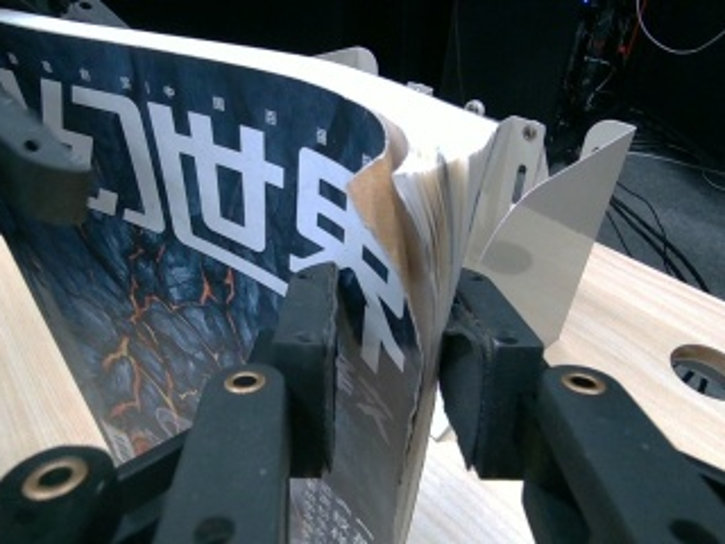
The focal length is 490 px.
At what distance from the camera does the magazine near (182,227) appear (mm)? About 125 millimetres
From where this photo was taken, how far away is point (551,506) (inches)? About 2.6 inches
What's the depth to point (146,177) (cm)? About 12.1 centimetres
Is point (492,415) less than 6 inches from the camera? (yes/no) Yes
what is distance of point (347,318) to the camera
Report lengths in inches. About 3.8 inches
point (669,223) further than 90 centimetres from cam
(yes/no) Yes
